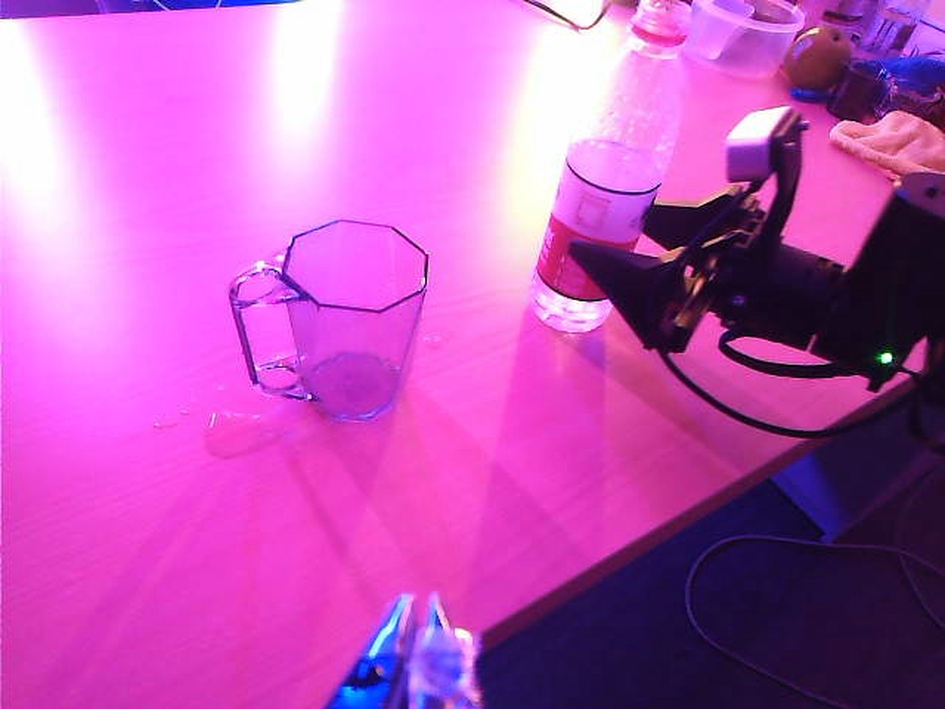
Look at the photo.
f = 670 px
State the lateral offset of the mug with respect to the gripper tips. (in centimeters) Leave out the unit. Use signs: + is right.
-7.7
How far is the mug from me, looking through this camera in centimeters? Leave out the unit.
41.0
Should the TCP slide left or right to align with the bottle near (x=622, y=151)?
right
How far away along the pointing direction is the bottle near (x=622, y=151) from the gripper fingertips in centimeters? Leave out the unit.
35.4
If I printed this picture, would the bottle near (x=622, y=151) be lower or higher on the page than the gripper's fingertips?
higher
